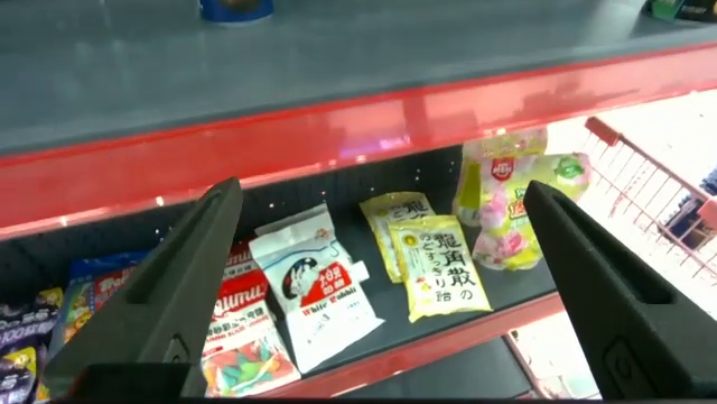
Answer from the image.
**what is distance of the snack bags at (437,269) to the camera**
approximately 59.9 cm

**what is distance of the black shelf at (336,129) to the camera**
approximately 22.1 cm

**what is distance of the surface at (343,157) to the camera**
approximately 22.8 cm

